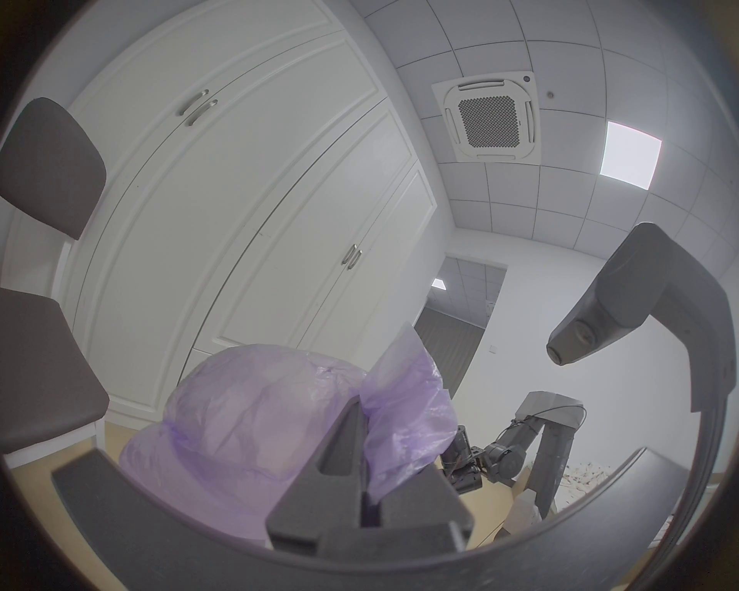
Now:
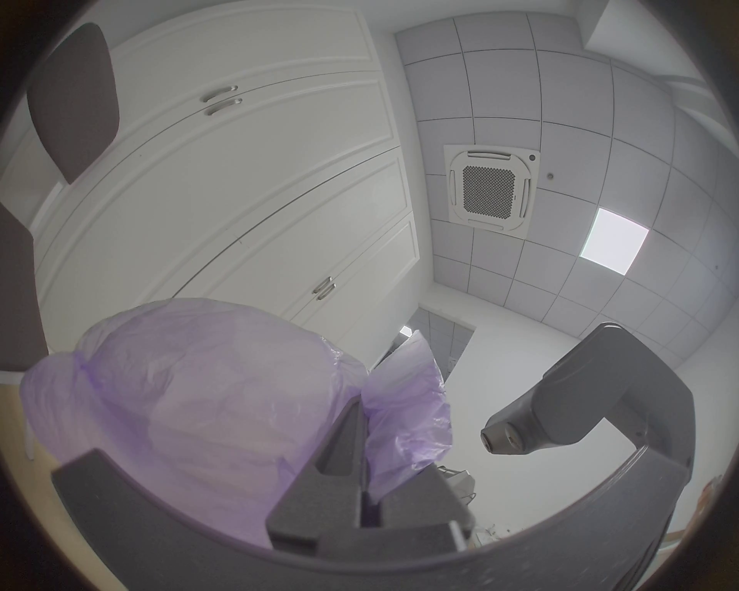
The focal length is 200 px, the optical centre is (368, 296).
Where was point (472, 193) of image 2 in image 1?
[474, 127]
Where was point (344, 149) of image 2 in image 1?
[333, 115]
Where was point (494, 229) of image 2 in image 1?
[506, 160]
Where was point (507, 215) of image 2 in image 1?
[516, 142]
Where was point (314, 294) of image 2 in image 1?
[344, 265]
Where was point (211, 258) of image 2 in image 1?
[237, 257]
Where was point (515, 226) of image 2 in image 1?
[527, 153]
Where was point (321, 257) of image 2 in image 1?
[341, 227]
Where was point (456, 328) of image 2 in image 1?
[487, 270]
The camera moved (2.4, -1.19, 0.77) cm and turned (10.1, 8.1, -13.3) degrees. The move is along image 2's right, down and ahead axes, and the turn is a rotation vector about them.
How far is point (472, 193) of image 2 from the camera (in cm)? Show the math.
Same point in image 1: (474, 127)
Lens distortion: too large to triangulate
Estimated depth: about 171.7 cm
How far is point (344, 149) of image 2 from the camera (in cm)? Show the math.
Same point in image 1: (333, 115)
Lens distortion: too large to triangulate
Estimated depth: about 68.2 cm
